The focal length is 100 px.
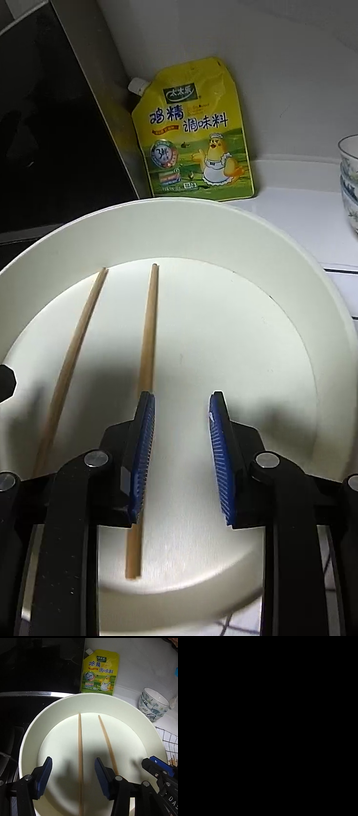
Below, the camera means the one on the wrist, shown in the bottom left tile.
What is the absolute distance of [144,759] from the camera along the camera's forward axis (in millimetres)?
141

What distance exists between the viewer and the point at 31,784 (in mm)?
59

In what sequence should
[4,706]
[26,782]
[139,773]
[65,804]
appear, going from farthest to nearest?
[4,706], [139,773], [65,804], [26,782]

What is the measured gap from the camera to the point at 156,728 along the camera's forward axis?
0.297 metres

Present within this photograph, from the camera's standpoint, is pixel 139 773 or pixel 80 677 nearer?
pixel 139 773

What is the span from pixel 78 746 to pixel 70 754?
0.023 meters

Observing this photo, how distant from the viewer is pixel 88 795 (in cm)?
14.9

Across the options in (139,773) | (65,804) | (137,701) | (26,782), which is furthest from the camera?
(137,701)

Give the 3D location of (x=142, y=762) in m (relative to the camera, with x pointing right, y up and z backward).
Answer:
(0.093, -0.057, -0.141)

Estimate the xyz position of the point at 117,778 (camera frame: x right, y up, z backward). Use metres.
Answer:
(0.027, -0.043, -0.074)

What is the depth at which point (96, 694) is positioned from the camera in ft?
0.746

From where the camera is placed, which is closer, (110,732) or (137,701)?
(110,732)

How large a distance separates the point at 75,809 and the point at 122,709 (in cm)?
24.9

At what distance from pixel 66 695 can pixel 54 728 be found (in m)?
0.154

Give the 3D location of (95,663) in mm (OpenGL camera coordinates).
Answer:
(30, 218, -286)

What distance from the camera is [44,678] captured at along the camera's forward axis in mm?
273

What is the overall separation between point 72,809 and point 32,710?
284 millimetres

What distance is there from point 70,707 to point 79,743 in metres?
0.084

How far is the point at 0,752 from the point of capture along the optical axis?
0.124 meters

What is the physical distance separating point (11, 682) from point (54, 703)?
0.880 ft

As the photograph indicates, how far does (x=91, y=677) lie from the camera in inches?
12.48

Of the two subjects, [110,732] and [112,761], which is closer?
[112,761]

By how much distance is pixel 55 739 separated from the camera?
0.199 meters
